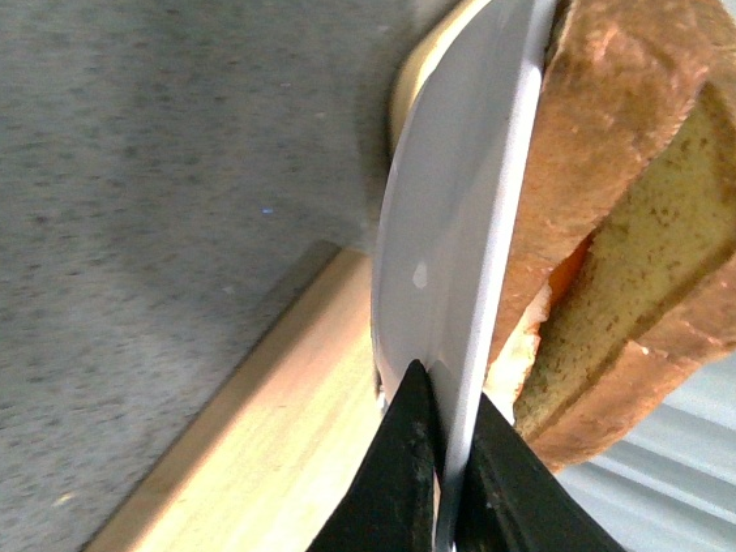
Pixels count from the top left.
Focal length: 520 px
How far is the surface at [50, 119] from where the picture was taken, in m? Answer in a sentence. Measured from the camera, the surface at [50, 119] is 0.117 metres away.
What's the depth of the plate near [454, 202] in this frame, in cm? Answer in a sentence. The camera sees the plate near [454, 202] at a depth of 8.3 centimetres.
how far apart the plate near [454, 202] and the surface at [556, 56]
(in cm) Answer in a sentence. The 3D distance between the plate near [454, 202] and the surface at [556, 56] comes to 2.5 centimetres.
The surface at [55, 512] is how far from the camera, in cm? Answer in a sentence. The surface at [55, 512] appears at a camera distance of 15.5 centimetres.
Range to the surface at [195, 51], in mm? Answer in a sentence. The z-distance from the camera to the surface at [195, 51] is 149 millimetres.
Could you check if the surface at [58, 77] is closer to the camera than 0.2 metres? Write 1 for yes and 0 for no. 1
